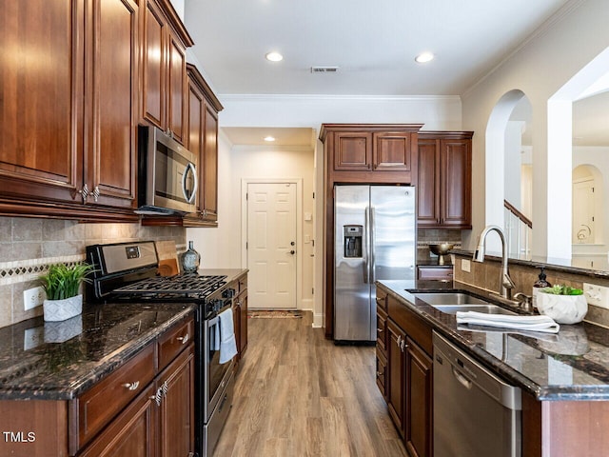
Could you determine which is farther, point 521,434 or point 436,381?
point 436,381

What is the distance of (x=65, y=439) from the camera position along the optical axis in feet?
2.81

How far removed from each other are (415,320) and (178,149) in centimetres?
163

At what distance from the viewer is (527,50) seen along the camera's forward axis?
10.6ft

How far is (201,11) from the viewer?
2.75 metres

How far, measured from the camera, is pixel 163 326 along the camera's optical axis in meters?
1.37

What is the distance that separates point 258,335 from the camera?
13.6 ft

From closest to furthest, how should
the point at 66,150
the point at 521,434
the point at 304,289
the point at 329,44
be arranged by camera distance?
1. the point at 521,434
2. the point at 66,150
3. the point at 329,44
4. the point at 304,289

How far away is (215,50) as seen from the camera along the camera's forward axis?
3363 millimetres

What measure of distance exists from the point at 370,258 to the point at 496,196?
1676 mm

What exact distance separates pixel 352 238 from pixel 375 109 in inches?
72.2

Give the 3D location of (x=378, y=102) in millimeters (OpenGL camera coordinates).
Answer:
(960, 1641, -4473)

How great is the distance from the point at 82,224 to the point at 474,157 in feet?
13.7

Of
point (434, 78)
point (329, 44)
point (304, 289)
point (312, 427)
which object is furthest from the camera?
point (304, 289)

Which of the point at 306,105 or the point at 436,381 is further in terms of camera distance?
the point at 306,105

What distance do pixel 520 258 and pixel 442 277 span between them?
2.08m

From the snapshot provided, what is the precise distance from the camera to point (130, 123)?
159 centimetres

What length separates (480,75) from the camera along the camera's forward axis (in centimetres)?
393

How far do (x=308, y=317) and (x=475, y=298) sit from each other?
3273mm

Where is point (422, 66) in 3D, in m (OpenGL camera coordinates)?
(1.25, 1.73, -3.66)

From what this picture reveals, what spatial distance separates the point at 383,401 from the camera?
2590 mm

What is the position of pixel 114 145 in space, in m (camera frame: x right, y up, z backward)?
(-0.80, 0.35, -1.45)

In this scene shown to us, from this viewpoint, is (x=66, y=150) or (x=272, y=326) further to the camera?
(x=272, y=326)
